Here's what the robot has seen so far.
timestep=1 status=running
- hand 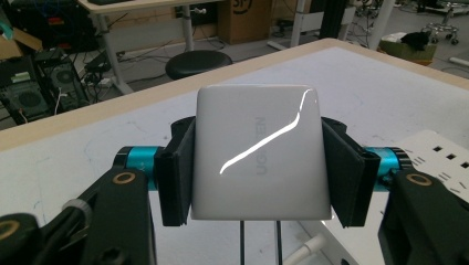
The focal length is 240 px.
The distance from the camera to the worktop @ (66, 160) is 29 cm.
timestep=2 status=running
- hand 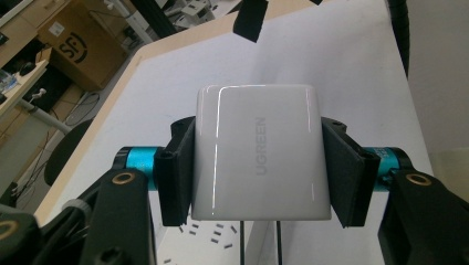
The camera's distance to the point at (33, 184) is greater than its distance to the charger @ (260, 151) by 175 cm.
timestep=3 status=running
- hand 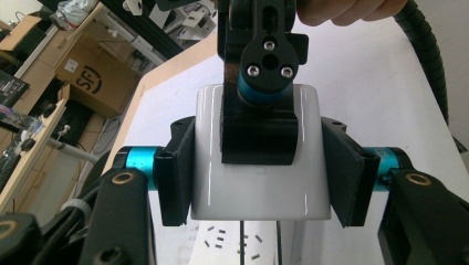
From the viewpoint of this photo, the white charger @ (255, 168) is 9 cm away.
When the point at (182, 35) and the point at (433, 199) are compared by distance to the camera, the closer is the point at (433, 199).
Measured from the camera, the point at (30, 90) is 216 cm away.
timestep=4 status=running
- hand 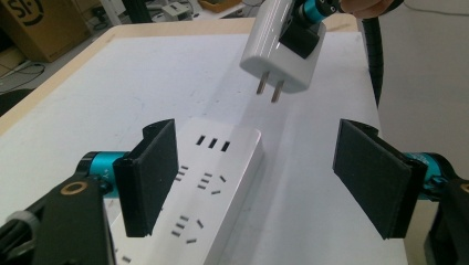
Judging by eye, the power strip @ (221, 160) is 22 cm from the camera.
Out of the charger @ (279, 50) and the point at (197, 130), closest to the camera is the charger @ (279, 50).
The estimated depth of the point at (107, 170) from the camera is 8 cm.
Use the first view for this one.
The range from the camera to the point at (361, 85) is 45 cm.
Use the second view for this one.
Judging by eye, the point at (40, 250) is 5 cm from the camera.
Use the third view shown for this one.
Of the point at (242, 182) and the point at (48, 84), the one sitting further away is the point at (48, 84).
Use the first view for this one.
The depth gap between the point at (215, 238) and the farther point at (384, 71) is 29 cm.
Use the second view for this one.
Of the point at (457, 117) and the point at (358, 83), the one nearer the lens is the point at (358, 83).
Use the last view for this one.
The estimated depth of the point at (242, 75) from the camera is 36 cm.
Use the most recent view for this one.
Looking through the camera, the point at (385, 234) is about 8 cm away.
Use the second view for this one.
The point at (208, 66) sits 43 cm from the camera.
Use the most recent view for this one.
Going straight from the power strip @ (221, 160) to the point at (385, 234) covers 16 cm.
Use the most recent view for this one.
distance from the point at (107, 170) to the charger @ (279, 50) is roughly 11 cm
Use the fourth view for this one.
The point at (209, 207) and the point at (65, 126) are 28 cm apart.
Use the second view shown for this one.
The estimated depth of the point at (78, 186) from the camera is 39 cm.
